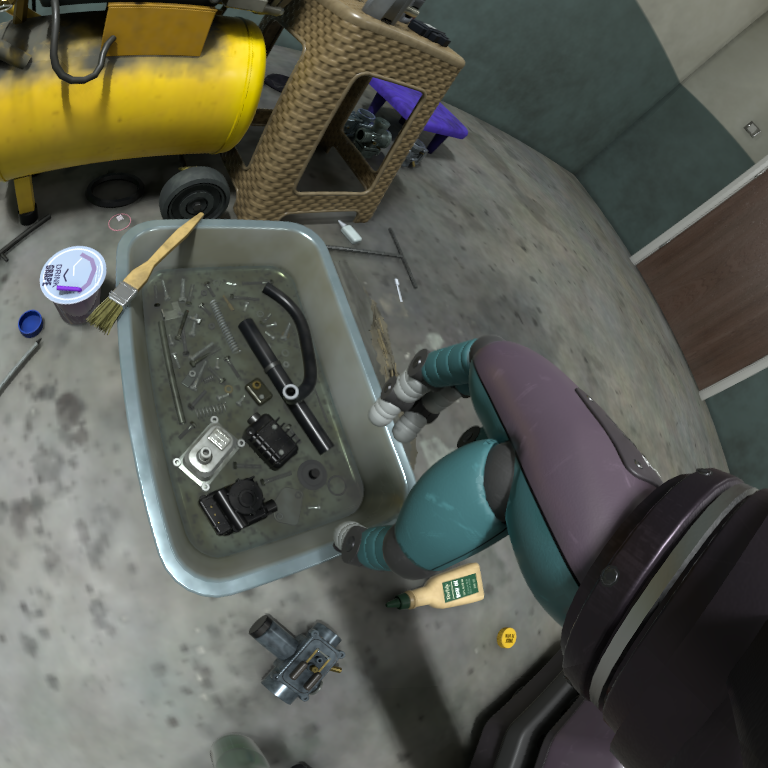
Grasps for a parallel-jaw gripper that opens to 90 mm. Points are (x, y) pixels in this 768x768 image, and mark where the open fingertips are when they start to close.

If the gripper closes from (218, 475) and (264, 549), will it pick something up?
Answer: No

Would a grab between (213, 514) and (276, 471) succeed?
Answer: No

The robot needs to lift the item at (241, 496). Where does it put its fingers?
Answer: [[222, 475], [253, 536]]

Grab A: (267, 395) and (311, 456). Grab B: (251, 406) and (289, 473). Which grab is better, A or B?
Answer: B

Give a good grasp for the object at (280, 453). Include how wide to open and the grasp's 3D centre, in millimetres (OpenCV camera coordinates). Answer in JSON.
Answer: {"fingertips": [[239, 456], [296, 427]], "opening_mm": 75, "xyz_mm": [-123, 62, 399]}

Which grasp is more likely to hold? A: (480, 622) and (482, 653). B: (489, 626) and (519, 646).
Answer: B

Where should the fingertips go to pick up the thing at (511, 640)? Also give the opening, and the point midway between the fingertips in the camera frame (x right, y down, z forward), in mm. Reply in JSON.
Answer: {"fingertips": [[501, 654], [507, 620]], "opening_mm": 56, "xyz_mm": [180, 379, 474]}

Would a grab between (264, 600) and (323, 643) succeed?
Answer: No

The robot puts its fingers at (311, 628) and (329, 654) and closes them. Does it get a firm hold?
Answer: No

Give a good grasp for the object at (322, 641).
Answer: [[296, 624], [336, 668]]

